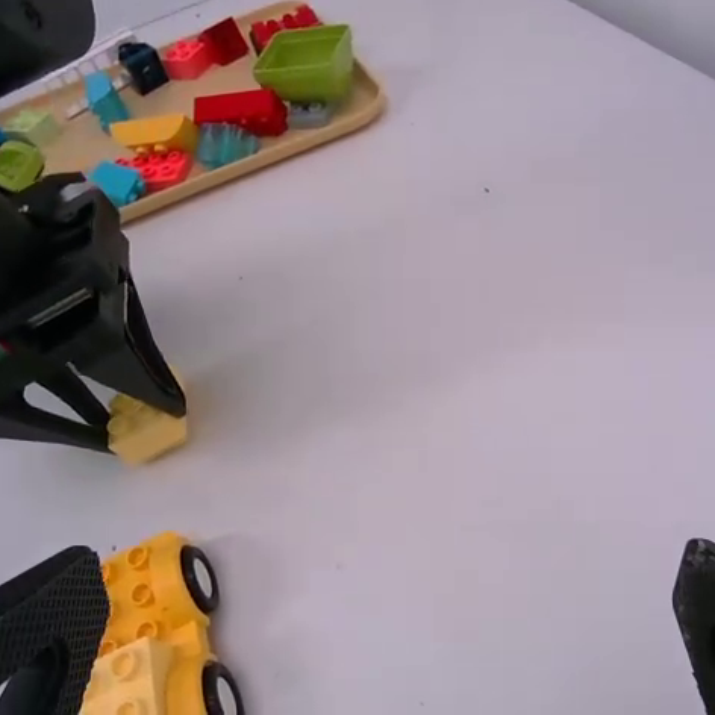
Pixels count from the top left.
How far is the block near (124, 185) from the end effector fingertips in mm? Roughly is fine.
404

